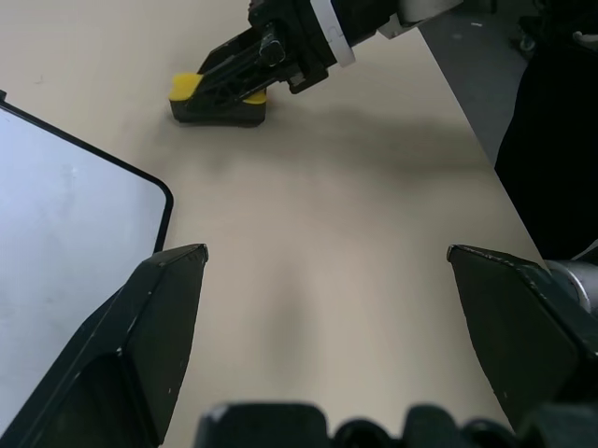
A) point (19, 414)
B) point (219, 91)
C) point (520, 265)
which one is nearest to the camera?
point (19, 414)

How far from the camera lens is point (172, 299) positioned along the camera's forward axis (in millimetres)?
75

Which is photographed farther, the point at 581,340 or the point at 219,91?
the point at 219,91

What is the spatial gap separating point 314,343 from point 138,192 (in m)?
0.142

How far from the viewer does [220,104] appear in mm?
265

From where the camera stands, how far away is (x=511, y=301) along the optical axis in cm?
7.4

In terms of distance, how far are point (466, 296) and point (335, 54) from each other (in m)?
0.187

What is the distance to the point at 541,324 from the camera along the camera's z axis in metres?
0.066

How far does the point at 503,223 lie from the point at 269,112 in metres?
0.200

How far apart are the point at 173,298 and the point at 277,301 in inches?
5.52

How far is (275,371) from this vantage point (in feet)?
0.623

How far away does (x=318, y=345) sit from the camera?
0.199m

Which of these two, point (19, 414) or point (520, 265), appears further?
point (520, 265)

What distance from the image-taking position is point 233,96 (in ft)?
0.844

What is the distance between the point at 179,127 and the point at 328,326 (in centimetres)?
19.2

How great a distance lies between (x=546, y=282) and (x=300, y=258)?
167mm

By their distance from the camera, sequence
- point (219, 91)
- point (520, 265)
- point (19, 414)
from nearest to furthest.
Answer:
point (19, 414) < point (520, 265) < point (219, 91)

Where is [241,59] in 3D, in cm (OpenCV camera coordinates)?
(-3.7, -10.8, 23.8)

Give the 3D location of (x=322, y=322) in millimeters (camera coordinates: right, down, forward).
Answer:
(14, 54, 207)

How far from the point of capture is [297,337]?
0.659 feet

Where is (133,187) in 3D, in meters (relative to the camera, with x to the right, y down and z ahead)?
(-0.104, -0.024, 0.231)

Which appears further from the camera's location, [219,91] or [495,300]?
[219,91]

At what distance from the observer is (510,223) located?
0.876 ft
